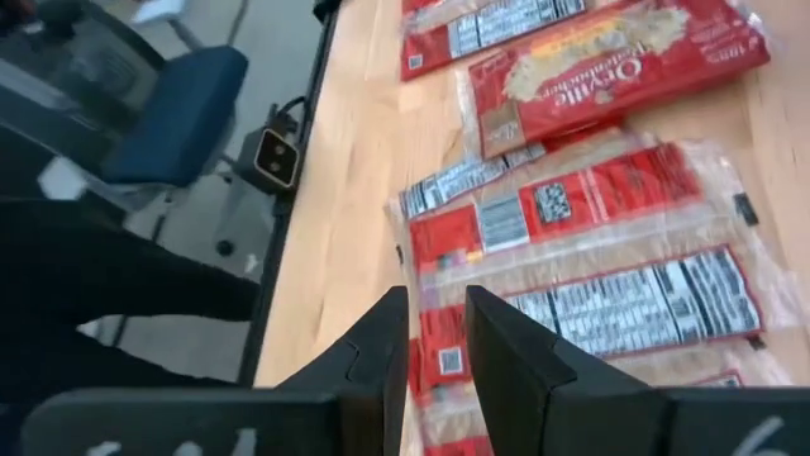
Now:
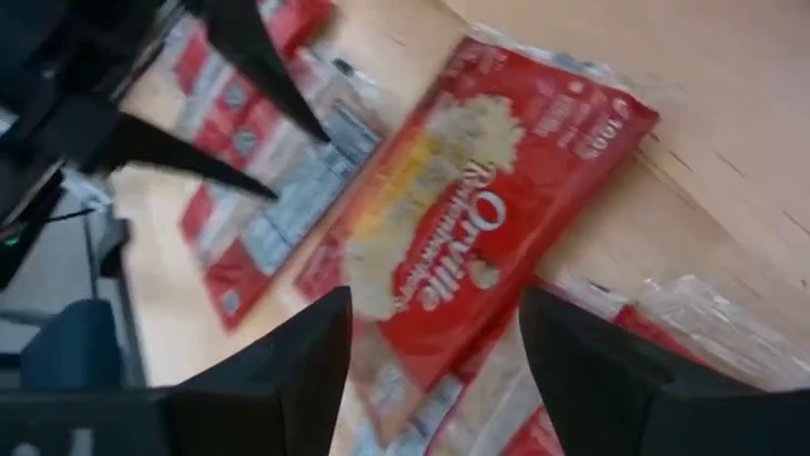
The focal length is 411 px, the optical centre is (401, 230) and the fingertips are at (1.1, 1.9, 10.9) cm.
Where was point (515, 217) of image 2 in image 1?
[643, 78]
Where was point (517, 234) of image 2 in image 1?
[637, 87]
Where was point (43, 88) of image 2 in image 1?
out of view
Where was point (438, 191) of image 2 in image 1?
[604, 50]
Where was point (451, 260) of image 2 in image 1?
[587, 86]
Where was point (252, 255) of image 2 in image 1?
[450, 40]
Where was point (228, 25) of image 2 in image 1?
out of view
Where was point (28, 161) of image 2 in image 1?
out of view
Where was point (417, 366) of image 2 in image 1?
[530, 127]
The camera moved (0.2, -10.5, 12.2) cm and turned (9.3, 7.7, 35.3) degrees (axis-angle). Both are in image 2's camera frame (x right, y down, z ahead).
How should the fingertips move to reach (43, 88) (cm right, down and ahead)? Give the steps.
Same point in image 1: out of view, so can't triangulate
Estimated depth ~ 14.0 cm
Right of the camera ~ -12.4 cm
Down from the camera ~ -4.9 cm
From the fingertips = (right, down, depth) - fingertips = (-12.4, -4.9, 14.0) - (1.1, 1.9, 10.9) = (-13.5, -6.8, 3.1) cm
Between the fingers? no
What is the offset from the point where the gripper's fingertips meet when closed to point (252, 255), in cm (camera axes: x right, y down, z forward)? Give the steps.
Same point in image 1: (450, 40)
Lens distortion: small
Corrected for the turn = (450, 40) rotated by (-9.3, -7.7, -35.3) degrees = (303, 133)
Disparity in y = 133 - 255 = -122 px
Pixels from centre = 133 - 230 = -97 px
Depth = (focal length * move down - pixels from centre * move ahead) / disparity = (411 * (-10.5) - (-97) * 12.2) / (-122) = (-4315.5 - (-1183.4)) / (-122) = -3132.1 / (-122) = 25.7 cm
Right of the camera = (x - centre x) * depth / focal length = (252 - 401) * 25.7 / 411 = -9.3 cm
Down from the camera = (y - centre y) * depth / focal length = (255 - 230) * 25.7 / 411 = 1.6 cm
From the fingertips = (right, down, depth) - fingertips = (-9.3, 1.6, 25.7) - (1.1, 1.9, 10.9) = (-10.4, -0.3, 14.8) cm
Between the fingers? no
